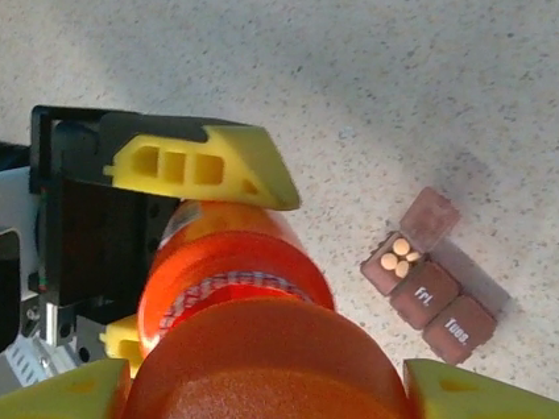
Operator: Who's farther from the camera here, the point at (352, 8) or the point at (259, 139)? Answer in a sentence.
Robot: Checking the point at (352, 8) against the point at (259, 139), the farther from the camera turns out to be the point at (352, 8).
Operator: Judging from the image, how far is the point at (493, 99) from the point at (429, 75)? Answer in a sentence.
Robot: The Euclidean distance from the point at (493, 99) to the point at (429, 75) measures 45 millimeters.
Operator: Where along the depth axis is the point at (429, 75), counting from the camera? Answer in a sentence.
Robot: The point at (429, 75) appears at a camera distance of 352 millimeters.
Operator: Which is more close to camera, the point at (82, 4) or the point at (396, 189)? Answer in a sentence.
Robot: Checking the point at (82, 4) against the point at (396, 189), the one with less depth is the point at (396, 189).
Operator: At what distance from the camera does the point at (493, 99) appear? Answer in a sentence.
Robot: From the viewpoint of this photo, the point at (493, 99) is 332 millimeters away.
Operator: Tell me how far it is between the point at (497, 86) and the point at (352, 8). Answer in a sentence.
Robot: The actual distance between the point at (497, 86) and the point at (352, 8) is close to 120 millimeters.
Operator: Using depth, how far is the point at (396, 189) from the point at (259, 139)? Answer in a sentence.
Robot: The point at (396, 189) and the point at (259, 139) sit about 201 millimeters from each other.
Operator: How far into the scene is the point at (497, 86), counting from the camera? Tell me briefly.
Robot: The point at (497, 86) is at a depth of 331 millimeters.
